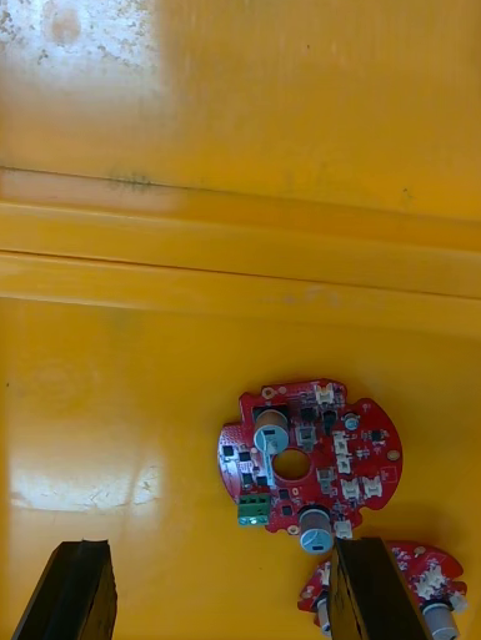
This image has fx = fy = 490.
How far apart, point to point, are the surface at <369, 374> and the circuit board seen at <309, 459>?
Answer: 52 millimetres
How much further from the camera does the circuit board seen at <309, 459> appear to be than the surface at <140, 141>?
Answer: 45 millimetres
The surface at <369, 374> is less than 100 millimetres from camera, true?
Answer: no
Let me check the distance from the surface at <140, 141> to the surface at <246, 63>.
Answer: 53 millimetres
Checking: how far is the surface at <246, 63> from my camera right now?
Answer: 196 millimetres
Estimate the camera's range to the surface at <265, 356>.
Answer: 236 millimetres
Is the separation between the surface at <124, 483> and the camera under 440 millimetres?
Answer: yes
